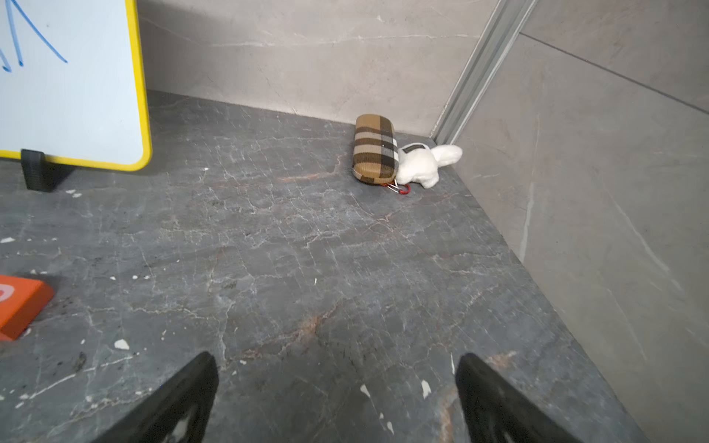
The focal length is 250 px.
What's the remaining forward stroke to the whiteboard located at 72,82 (centimetres)? A rough figure will do.
16
Operator question: is the whiteboard located at 72,82 on the right of the gripper? (Y/N)
N.
For the gripper to line up with the whiteboard located at 72,82, what vertical move in the gripper's frame is needed (centimetres)? A rough figure will do. Use signs: + is up.
9
